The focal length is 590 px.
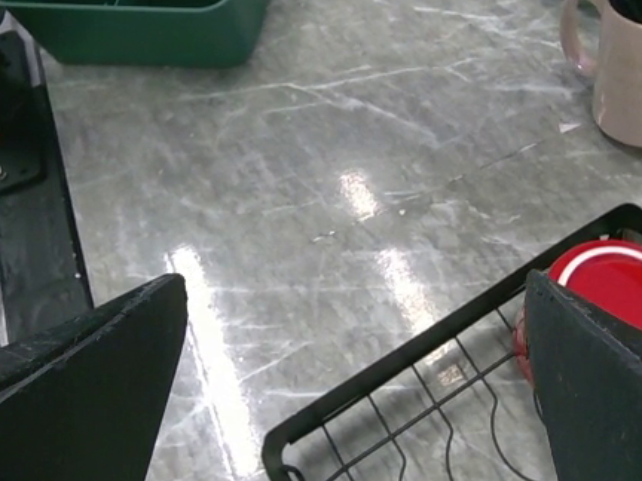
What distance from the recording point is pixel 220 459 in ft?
1.357

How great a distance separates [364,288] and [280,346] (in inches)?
3.01

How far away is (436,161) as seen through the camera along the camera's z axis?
487 millimetres

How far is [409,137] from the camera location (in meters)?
0.502

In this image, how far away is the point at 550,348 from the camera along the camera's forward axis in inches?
4.83

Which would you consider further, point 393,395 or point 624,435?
point 393,395

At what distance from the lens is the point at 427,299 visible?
17.19 inches

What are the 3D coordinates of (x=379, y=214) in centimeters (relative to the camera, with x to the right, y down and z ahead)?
(4.8, -2.1, 47.4)

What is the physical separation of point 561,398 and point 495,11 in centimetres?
51.8

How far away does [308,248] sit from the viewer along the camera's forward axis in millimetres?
471

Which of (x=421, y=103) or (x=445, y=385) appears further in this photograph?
(x=421, y=103)

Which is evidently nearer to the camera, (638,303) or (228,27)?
(638,303)

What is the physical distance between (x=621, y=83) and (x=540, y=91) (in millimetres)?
88

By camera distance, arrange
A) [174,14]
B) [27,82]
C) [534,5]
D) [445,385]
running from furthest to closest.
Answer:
[27,82] → [534,5] → [174,14] → [445,385]

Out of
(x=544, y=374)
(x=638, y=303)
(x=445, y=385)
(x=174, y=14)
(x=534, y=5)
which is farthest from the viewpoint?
(x=534, y=5)

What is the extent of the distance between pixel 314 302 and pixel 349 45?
0.857ft

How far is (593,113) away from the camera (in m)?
0.470

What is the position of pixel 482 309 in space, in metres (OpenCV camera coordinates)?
(0.106, 0.045, 0.377)

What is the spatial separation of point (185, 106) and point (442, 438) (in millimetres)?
374

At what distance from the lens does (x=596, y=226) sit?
1.214 feet

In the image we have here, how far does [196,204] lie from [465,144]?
0.771 ft

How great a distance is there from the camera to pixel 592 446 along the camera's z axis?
10.0 centimetres

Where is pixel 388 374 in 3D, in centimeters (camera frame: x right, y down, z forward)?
(4.3, 8.5, 37.2)
